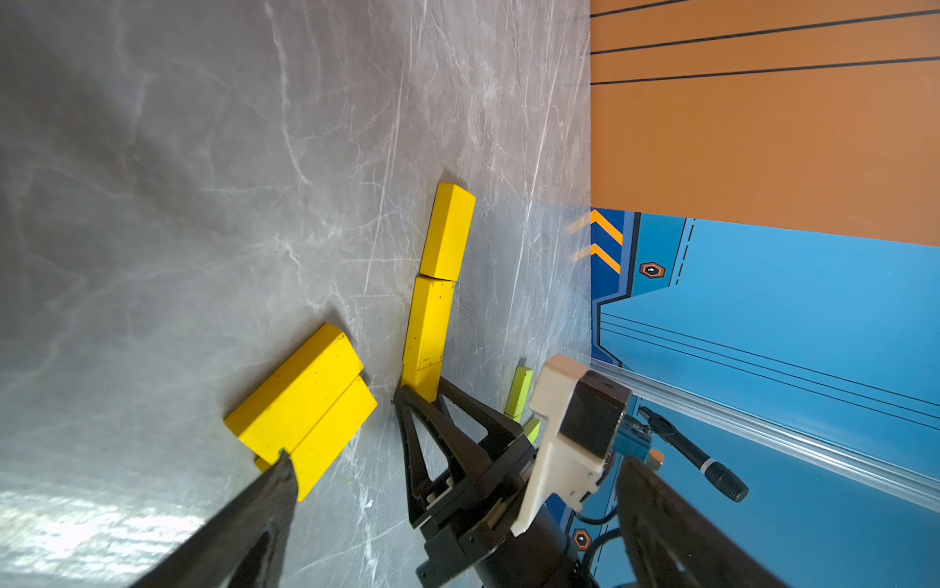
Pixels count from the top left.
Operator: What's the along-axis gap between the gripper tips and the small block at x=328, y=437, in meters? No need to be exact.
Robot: About 0.06 m along the axis.
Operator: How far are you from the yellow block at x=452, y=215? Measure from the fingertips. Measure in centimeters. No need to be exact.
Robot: The gap is 16 cm.
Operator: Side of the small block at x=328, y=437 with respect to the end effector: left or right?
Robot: I'm going with left.
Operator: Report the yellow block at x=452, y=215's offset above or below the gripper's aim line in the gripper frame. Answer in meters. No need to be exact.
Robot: Move 0.03 m up.
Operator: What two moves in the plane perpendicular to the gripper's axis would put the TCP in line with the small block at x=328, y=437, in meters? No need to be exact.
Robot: Move the gripper 0.07 m left and 0.06 m down.
